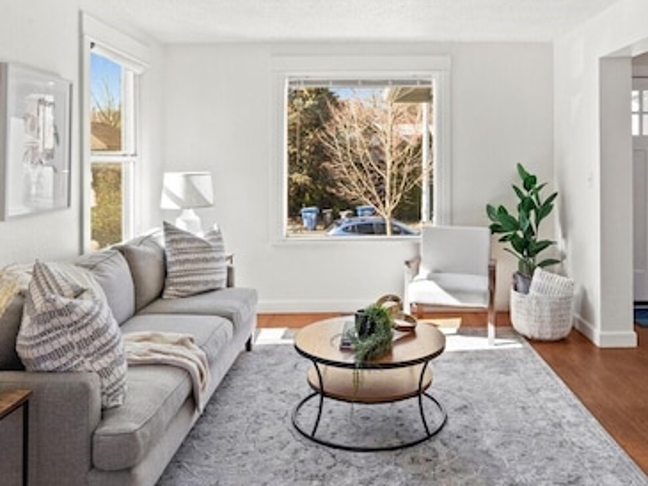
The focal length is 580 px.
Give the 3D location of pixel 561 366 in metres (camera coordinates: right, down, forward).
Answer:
(1.62, 0.84, 3.84)

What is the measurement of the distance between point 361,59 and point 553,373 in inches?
123

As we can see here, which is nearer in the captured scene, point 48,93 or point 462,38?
point 48,93

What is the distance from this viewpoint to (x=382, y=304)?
318 cm

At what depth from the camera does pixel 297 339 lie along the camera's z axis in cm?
306

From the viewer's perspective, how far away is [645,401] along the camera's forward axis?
323 centimetres

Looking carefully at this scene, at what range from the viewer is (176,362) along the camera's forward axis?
104 inches

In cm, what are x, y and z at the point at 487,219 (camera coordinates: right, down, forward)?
(153, -23, 525)

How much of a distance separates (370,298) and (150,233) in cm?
202

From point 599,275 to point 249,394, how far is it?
8.81 ft

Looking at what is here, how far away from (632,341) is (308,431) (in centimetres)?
271

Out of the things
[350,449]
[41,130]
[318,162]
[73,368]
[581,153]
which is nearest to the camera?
[73,368]

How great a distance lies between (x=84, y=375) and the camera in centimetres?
212

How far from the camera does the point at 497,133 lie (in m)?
5.14

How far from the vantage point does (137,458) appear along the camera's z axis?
2086 mm

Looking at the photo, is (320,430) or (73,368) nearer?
(73,368)

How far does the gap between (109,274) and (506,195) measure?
11.4 ft

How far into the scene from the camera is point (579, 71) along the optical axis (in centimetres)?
446

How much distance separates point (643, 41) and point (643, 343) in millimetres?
2251

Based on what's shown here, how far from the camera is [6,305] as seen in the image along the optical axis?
206cm

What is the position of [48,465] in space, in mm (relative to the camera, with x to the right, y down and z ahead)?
(-929, 755, 2104)

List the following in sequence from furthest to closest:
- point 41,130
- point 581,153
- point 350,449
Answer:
point 581,153 → point 41,130 → point 350,449
